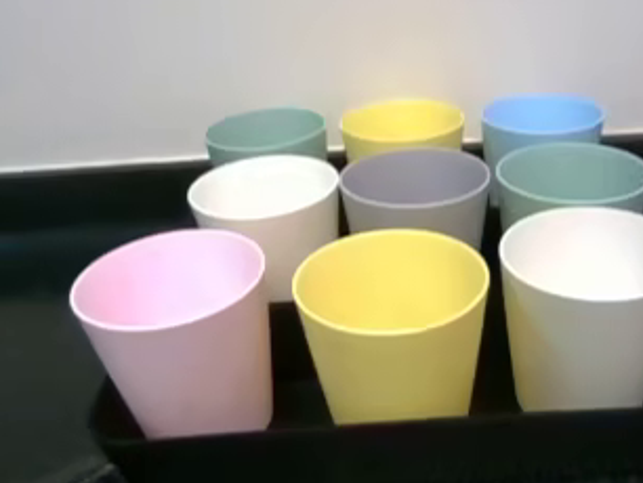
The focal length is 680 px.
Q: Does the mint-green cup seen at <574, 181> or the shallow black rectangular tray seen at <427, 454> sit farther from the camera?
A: The mint-green cup is the more distant one.
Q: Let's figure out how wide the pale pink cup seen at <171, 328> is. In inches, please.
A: roughly 2.8 inches
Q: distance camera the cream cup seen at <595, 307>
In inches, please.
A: Maybe 9.6 inches.
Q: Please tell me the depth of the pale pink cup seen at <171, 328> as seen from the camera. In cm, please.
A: Its depth is about 24.4 centimeters.
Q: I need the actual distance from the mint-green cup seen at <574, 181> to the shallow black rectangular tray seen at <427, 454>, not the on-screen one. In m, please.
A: Estimated: 0.175 meters.
